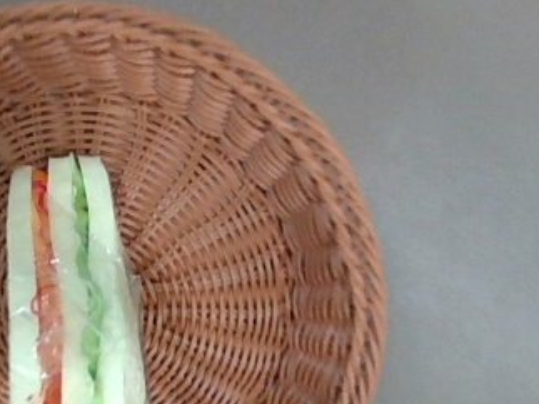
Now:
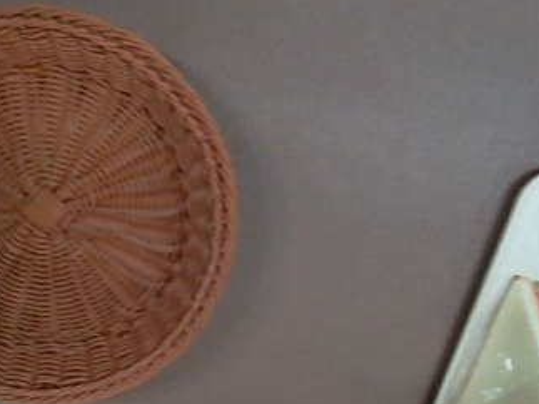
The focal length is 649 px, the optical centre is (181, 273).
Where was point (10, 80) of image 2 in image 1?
[113, 113]
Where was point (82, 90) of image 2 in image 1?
[203, 163]
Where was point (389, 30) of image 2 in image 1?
out of view
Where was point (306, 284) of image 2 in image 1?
out of view
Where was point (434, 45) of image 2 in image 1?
out of view
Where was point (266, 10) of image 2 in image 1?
[487, 149]
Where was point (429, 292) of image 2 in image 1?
out of view
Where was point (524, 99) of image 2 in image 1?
out of view
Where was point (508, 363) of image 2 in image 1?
out of view
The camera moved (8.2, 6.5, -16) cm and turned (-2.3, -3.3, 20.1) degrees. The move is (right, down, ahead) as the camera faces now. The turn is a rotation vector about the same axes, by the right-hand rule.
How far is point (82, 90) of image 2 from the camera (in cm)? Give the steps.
In image 1: (203, 163)
Lens distortion: small
With the camera's turn undone = (203, 163) rotated by (2.3, 3.3, -20.1) degrees = (196, 129)
Shift in x = 196 − 82 = 114 px
Pixels from centre = 196 − 181 = 15 px
Depth = (focal length × move right − pixels from centre × move ahead) ÷ shift = (649 × 8.2 − 15 × (-16)) ÷ 114 = (5321.8 − (-240)) ÷ 114 = 5561.8 ÷ 114 = 48.8 cm
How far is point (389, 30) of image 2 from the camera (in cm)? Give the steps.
In image 1: out of view, so can't triangulate
Depth by eye ≈ 49.1 cm
